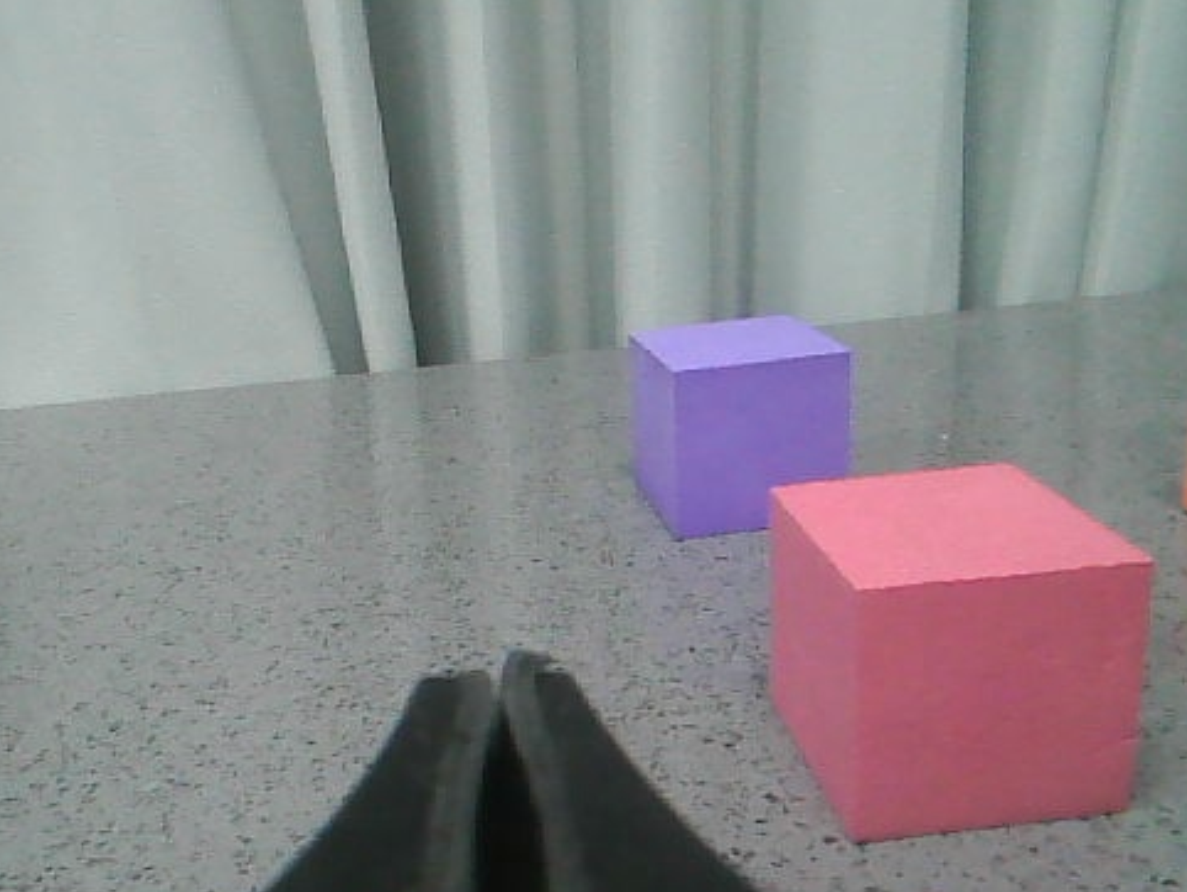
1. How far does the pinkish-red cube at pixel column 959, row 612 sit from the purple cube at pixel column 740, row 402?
Roughly 16.6 centimetres.
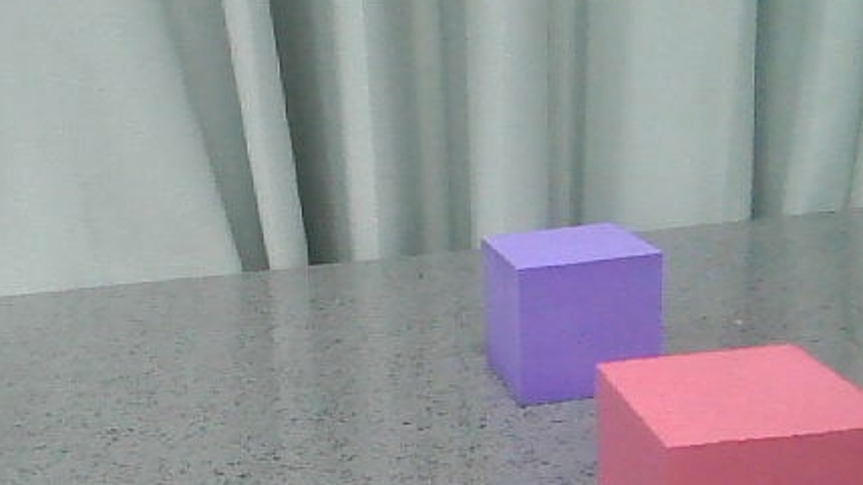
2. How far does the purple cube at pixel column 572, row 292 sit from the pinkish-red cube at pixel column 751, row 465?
Roughly 16.6 centimetres.
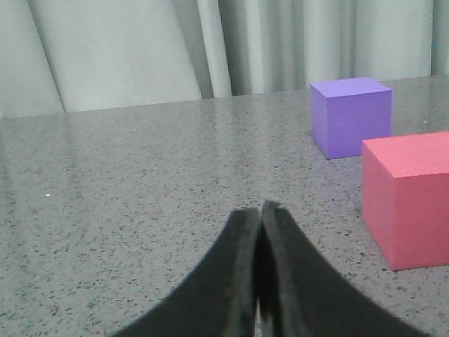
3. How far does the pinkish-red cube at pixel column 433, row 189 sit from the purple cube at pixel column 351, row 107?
Roughly 16.6 centimetres.
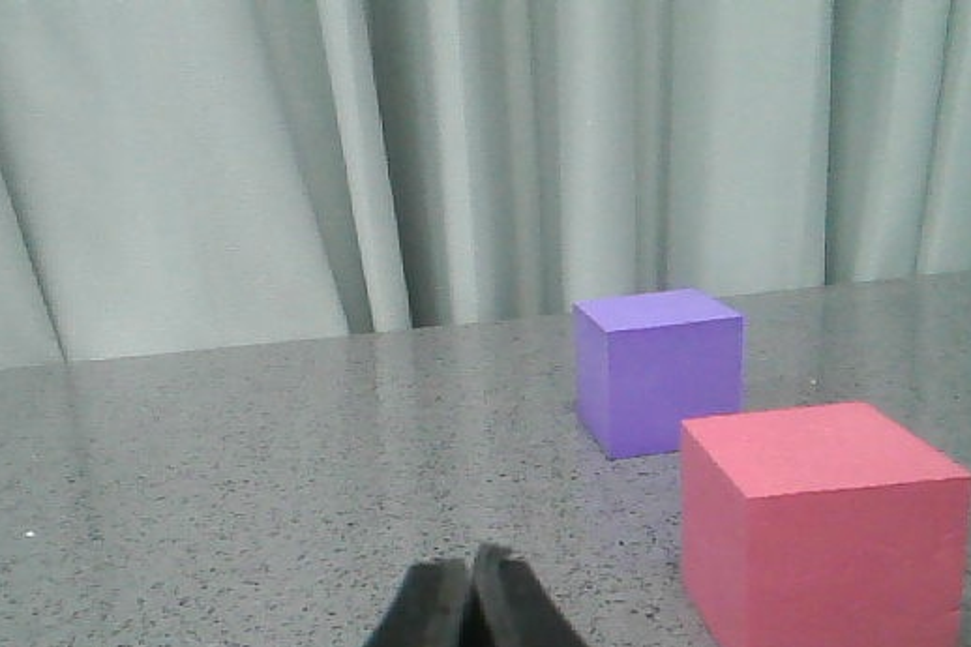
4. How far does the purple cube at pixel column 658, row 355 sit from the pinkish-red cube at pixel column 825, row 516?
Roughly 16.5 centimetres.
